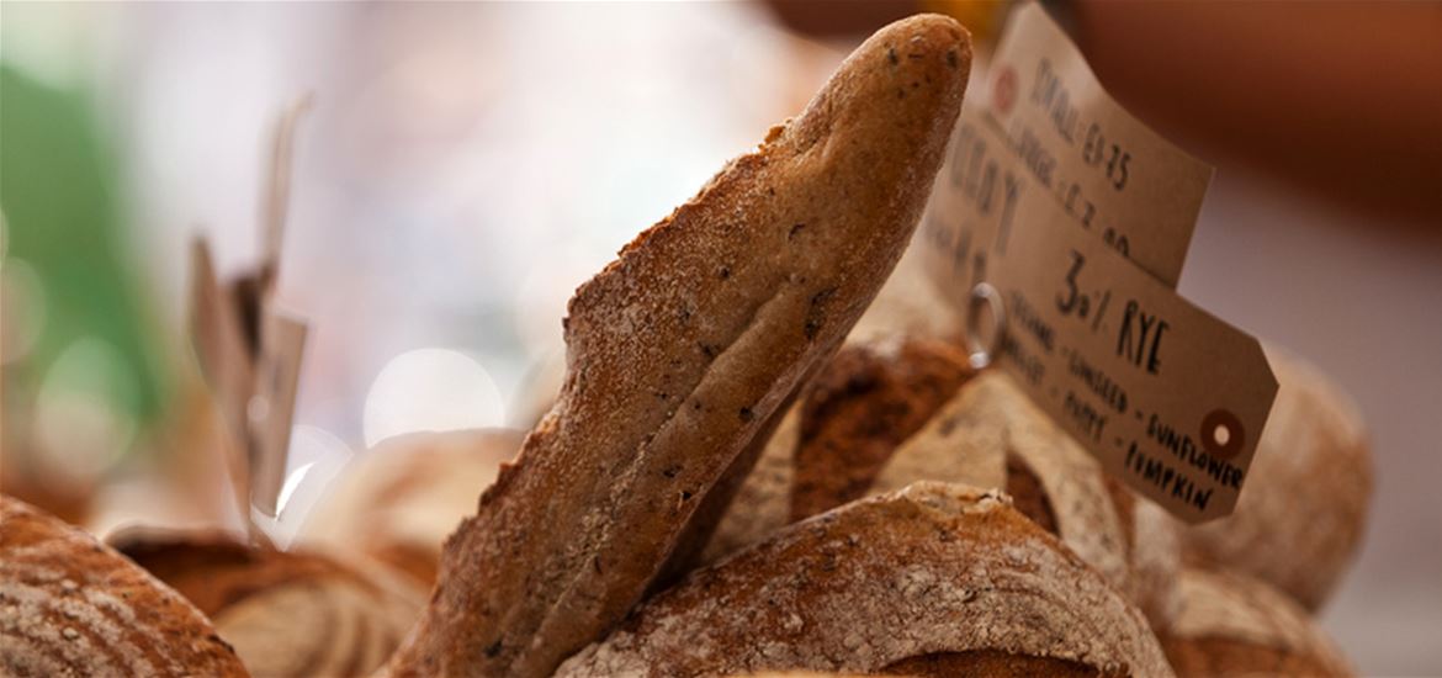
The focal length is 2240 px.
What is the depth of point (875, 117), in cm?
52.4
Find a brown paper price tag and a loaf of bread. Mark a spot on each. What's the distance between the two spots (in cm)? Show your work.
Brown paper price tag: at (1102, 337), depth ≈ 66.6 cm
Loaf of bread: at (953, 443), depth ≈ 68.7 cm
Offset across the image ≈ 5.3 cm
Depth offset = 68.7 − 66.6 = 2.1 cm
Distance = √(offset across the image² + depth offset²) = √(5.3² + 2.1²) = 5.7 cm
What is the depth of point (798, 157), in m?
0.536
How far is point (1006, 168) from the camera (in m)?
0.735
